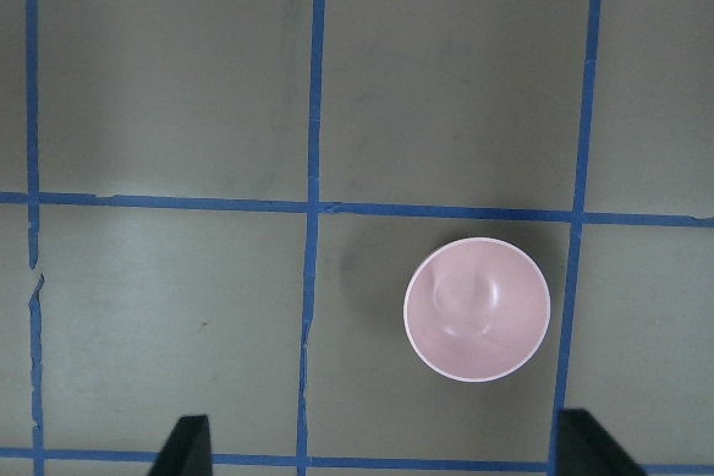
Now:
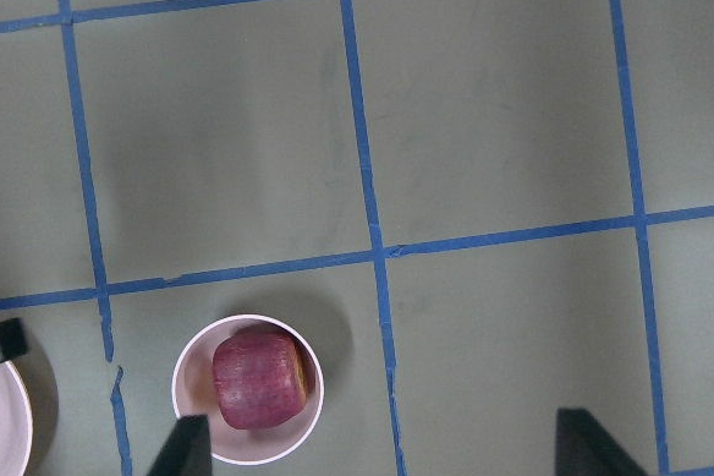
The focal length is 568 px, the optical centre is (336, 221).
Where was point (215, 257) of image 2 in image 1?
[151, 183]
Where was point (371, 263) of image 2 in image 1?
[304, 215]
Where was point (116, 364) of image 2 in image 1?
[39, 271]
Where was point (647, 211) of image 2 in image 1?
[586, 209]
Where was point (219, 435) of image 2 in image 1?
[131, 357]
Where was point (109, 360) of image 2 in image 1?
[32, 266]
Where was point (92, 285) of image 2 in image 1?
[24, 191]
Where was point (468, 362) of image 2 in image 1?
[384, 327]
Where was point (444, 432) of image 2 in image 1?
[349, 389]
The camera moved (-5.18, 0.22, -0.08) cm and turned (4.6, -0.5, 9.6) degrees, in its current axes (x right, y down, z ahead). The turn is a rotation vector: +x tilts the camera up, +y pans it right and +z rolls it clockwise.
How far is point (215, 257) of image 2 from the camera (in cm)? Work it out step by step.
In image 1: (151, 183)
Lens distortion: small
With the camera's turn undone = (151, 183) rotated by (-4.6, 0.5, -9.6) degrees = (157, 259)
Disparity in x = 157 - 215 = -58 px
Pixels from centre = 157 - 336 = -179 px
Depth = (focal length * move right - pixels from centre * move ahead) / disparity = (568 * (-5.18) - (-179) * (-0.08)) / (-58) = (-2942.24 - 14.32) / (-58) = -2956.56 / (-58) = 51.0 cm
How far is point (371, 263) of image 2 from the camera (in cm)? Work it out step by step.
In image 1: (304, 215)
Lens distortion: small
With the camera's turn undone = (304, 215) rotated by (-4.6, 0.5, -9.6) degrees = (312, 265)
Disparity in x = 312 - 371 = -59 px
Pixels from centre = 312 - 336 = -24 px
Depth = (focal length * move right - pixels from centre * move ahead) / disparity = (568 * (-5.18) - (-24) * (-0.08)) / (-59) = (-2942.24 - 1.92) / (-59) = -2944.16 / (-59) = 49.9 cm
